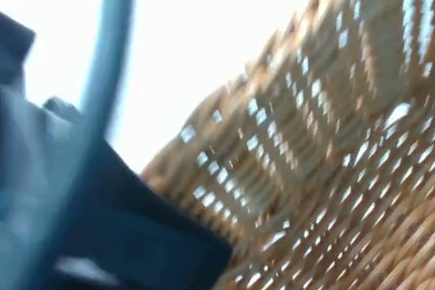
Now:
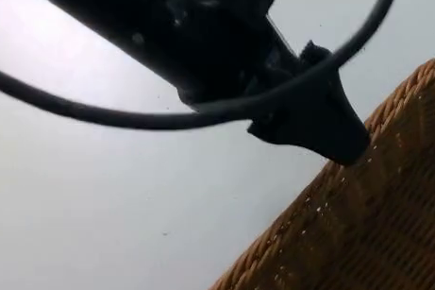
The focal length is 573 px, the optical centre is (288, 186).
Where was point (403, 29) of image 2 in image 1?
out of view
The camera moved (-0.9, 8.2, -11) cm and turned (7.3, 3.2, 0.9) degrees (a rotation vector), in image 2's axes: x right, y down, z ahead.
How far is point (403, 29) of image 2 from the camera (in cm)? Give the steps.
In image 1: out of view, so can't triangulate
Depth ≈ 48.9 cm
